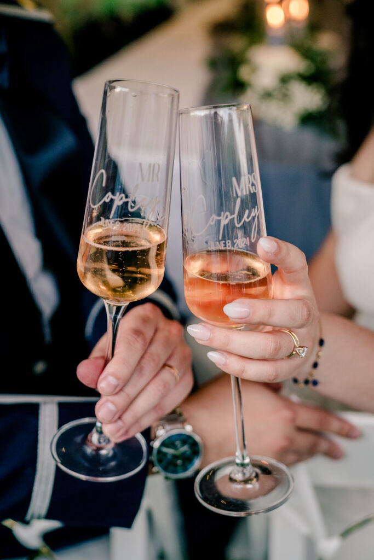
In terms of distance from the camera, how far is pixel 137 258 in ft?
2.03

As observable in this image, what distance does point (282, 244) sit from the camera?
1.92 feet

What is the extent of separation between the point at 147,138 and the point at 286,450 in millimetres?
623

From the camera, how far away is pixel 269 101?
4273 millimetres

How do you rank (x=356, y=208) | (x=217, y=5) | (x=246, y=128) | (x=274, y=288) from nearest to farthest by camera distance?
(x=246, y=128) → (x=274, y=288) → (x=356, y=208) → (x=217, y=5)

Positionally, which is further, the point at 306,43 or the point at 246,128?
the point at 306,43

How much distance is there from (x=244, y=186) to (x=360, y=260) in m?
0.99

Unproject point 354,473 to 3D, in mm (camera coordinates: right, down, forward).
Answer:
(320, 370, 918)

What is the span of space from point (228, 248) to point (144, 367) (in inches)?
10.0

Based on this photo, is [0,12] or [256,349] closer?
[256,349]

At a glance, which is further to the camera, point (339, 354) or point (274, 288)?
point (339, 354)

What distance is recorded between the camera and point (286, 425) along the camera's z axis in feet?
2.98

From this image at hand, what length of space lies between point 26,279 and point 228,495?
2.40ft

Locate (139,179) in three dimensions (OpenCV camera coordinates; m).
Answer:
(-0.06, -0.13, 0.60)

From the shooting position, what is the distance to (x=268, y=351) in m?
0.62

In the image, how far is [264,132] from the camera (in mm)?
4441

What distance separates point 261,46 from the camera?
14.8ft

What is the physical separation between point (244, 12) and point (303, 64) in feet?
3.66

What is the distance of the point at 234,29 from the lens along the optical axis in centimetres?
491

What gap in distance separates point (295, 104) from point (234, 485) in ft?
13.3

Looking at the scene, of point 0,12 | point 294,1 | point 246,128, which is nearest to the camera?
point 246,128

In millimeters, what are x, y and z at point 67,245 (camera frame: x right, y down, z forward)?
(-317, -92, 1277)

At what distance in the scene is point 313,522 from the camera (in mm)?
802
